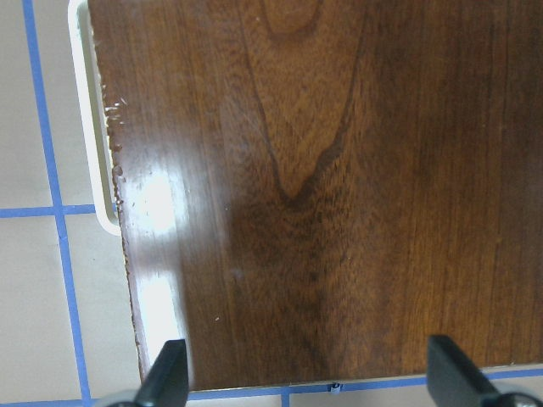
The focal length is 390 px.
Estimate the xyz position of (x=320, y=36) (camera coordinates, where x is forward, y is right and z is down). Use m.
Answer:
(0.213, 0.025, -0.092)

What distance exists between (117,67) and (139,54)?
0.045 feet

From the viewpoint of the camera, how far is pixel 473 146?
22.8 centimetres

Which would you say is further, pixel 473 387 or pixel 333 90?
pixel 333 90

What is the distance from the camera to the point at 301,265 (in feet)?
0.770

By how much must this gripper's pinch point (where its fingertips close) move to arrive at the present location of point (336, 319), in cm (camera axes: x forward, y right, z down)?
(8.2, 2.6, 1.3)

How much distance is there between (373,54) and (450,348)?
0.511 ft

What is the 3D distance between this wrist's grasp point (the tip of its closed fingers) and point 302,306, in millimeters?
79

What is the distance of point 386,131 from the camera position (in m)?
0.224

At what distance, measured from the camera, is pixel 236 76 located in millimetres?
214

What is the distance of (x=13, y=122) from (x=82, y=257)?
0.161m

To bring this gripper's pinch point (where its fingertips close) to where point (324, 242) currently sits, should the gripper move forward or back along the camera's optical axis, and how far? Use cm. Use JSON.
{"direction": "forward", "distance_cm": 7.2}

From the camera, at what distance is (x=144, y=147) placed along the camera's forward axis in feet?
0.716

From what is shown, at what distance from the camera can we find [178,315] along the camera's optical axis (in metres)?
0.236

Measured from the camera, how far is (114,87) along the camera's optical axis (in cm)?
21.2

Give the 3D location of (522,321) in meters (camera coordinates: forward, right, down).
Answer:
(0.249, 0.158, 0.074)

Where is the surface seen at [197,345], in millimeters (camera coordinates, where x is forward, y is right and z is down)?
(240, -47, 86)

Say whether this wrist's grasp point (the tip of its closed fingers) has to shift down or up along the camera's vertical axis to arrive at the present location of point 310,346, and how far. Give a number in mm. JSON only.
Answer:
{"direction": "down", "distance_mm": 30}

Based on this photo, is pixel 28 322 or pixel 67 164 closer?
pixel 67 164

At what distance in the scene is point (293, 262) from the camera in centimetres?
23.4

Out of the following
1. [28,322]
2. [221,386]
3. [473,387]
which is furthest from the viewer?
[28,322]

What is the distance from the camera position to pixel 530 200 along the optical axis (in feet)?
0.771

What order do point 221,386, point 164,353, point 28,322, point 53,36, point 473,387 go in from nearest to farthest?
point 473,387 < point 164,353 < point 221,386 < point 53,36 < point 28,322

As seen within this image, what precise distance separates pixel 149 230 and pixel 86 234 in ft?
0.835

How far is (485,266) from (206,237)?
170mm

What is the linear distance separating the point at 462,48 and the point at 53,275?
1.491 feet

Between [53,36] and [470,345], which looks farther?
[53,36]
